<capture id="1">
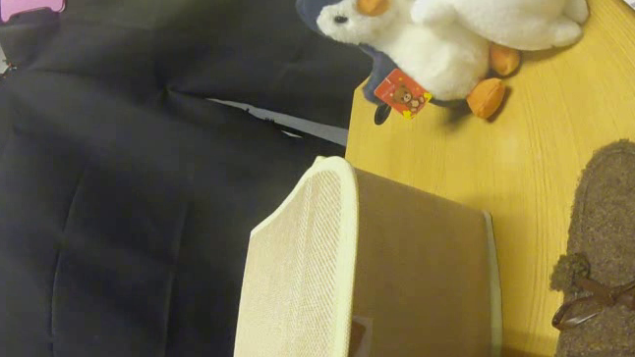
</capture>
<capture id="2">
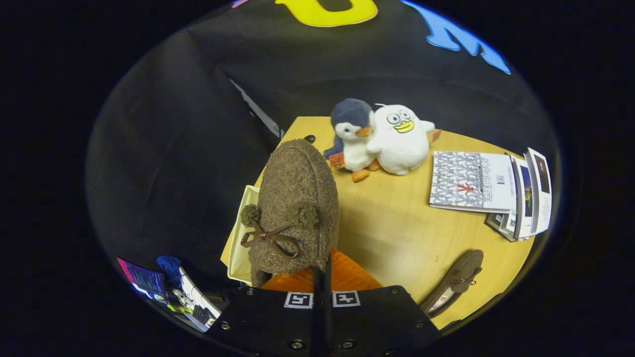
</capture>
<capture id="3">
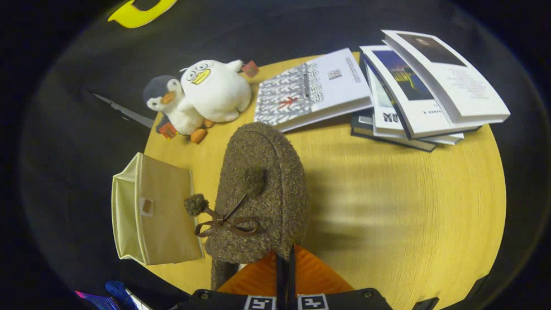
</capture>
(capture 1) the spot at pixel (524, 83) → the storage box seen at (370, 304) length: 28.1 centimetres
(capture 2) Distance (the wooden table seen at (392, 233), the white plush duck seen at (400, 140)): 24.8 centimetres
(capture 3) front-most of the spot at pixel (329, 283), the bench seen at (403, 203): The spot at pixel (329, 283)
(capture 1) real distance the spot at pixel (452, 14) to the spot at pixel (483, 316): 28.7 centimetres
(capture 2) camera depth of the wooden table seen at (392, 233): 35.0 centimetres
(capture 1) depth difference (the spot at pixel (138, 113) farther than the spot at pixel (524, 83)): 61.8 centimetres
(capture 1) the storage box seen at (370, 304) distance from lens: 15.3 centimetres
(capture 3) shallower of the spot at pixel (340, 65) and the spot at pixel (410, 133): The spot at pixel (410, 133)
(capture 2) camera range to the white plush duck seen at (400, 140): 30.9 centimetres
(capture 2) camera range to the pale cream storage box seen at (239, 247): 30.7 centimetres
